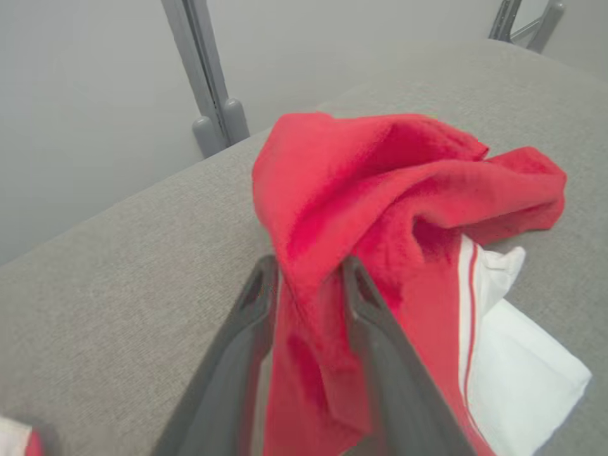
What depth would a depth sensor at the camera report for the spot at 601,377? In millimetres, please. 195 mm.
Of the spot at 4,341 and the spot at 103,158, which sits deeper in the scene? The spot at 103,158.
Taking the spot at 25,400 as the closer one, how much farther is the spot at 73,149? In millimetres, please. 274 mm.
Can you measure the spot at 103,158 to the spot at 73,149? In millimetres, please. 45 mm.
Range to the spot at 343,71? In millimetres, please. 722 mm.
